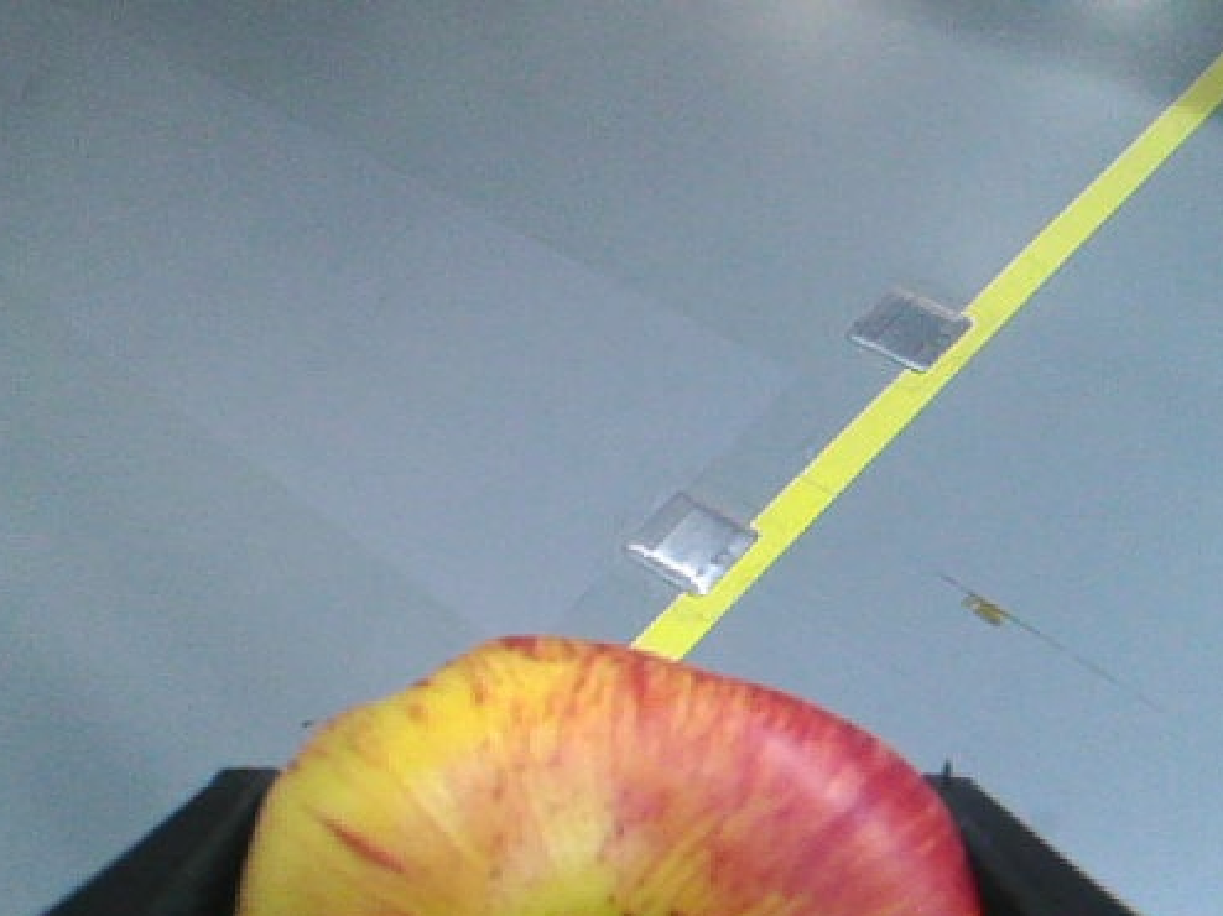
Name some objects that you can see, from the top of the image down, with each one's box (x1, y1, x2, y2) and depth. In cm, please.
silver metal plate: [849, 290, 973, 371], 158.6 cm
silver metal plate: [626, 493, 758, 594], 140.7 cm

